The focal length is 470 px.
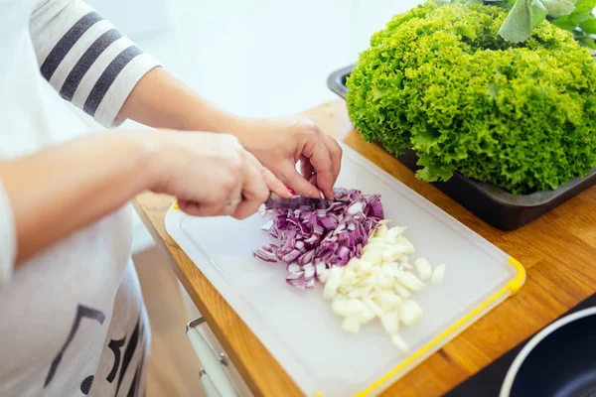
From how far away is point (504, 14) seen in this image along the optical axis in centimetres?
79

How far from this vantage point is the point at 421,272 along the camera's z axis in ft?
2.24

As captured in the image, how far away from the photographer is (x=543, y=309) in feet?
2.08

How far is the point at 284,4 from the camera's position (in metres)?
1.64

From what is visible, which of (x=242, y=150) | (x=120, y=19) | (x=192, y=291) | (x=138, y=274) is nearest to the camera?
(x=242, y=150)

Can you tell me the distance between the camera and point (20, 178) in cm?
41

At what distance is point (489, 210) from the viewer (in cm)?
73

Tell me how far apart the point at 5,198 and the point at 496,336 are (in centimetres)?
58

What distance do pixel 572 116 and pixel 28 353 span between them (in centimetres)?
77

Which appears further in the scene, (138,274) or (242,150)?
(138,274)

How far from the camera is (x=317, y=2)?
5.60 feet

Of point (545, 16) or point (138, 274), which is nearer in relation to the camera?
point (545, 16)

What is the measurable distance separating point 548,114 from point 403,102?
0.20m

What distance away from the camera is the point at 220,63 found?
1625 mm

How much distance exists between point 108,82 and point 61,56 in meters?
0.08

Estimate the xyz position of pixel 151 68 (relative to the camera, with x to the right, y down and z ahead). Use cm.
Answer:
(-23, -20, 72)

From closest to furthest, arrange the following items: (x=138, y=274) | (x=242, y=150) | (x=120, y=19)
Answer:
(x=242, y=150) < (x=120, y=19) < (x=138, y=274)

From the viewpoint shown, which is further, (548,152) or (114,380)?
(114,380)

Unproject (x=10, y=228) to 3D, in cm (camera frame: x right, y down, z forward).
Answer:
(-23, 2, 38)

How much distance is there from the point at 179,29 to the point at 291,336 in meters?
1.17

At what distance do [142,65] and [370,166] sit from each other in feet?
1.40

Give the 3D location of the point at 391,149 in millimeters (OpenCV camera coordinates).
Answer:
(161, -84, 804)

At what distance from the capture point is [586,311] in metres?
0.52
